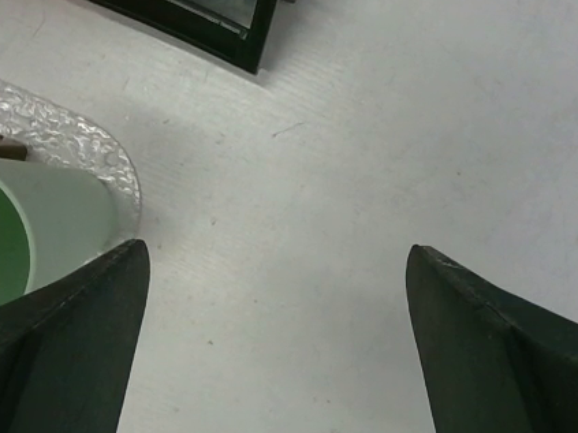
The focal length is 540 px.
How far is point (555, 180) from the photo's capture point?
0.338 metres

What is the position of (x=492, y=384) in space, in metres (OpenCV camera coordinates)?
(0.034, 0.028, 0.090)

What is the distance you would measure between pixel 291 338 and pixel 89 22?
0.801ft

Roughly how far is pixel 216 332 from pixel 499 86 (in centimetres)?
24.1

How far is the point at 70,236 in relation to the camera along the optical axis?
0.264m

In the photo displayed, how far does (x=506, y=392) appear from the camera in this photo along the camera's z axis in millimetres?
85

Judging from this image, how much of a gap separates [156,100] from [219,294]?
0.133 m

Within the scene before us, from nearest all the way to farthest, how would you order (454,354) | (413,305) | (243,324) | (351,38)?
1. (454,354)
2. (413,305)
3. (351,38)
4. (243,324)

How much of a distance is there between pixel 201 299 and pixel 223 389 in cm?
6.3

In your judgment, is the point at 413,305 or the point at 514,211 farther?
the point at 514,211

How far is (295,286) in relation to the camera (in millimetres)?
355

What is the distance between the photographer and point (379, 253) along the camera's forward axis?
0.349 meters

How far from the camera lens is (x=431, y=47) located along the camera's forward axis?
33.2 cm

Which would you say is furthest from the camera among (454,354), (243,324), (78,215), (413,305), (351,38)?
(243,324)

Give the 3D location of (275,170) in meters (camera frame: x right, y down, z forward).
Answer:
(-0.009, -0.030, 0.346)

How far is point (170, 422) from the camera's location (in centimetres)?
37.1

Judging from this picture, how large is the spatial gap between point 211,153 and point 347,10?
0.125m

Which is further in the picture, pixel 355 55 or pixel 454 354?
pixel 355 55

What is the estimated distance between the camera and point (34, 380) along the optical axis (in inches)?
3.26

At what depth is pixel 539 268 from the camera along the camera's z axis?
0.345m

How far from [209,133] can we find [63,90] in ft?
0.330

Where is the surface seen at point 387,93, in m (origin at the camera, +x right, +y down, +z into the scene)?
(0.062, -0.078, 0.336)

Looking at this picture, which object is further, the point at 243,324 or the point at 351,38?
the point at 243,324
